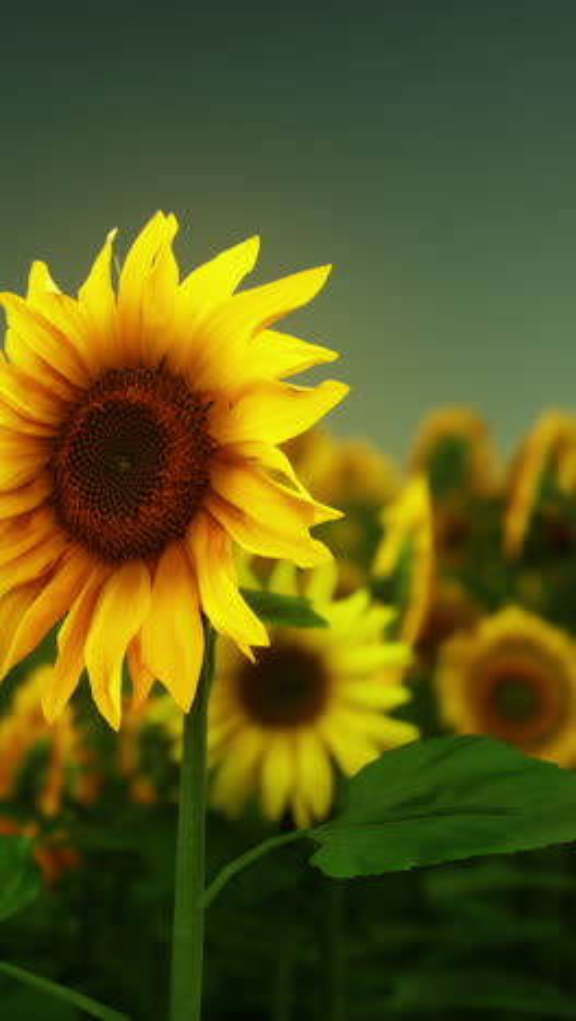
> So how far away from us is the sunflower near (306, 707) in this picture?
About 137.7cm.
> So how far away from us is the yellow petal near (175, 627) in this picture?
About 87.5cm.
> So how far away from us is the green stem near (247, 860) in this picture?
About 88.6cm.
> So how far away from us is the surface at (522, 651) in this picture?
About 176.8cm.
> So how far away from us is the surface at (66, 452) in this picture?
About 93.6cm.
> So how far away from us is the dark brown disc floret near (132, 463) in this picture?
About 94.2cm.
